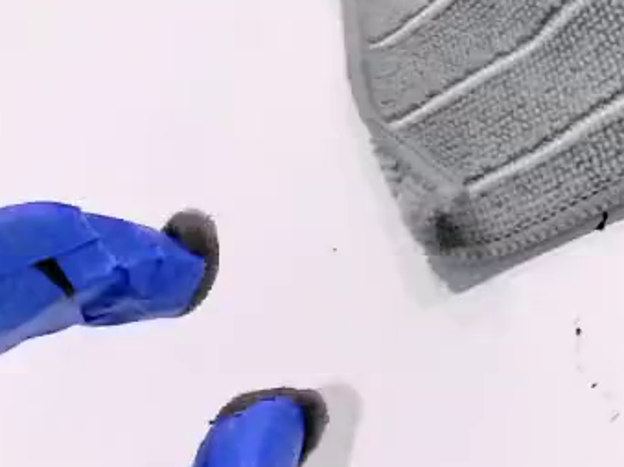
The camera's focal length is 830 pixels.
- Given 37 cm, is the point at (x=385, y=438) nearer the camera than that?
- yes
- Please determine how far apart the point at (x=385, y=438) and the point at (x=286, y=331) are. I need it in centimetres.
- 3.8 cm
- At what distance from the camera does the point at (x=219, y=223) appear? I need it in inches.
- 8.2 in
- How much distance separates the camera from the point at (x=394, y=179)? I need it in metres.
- 0.167 m
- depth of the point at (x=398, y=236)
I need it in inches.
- 6.6 in
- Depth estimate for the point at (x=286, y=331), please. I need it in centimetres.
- 17.9 cm
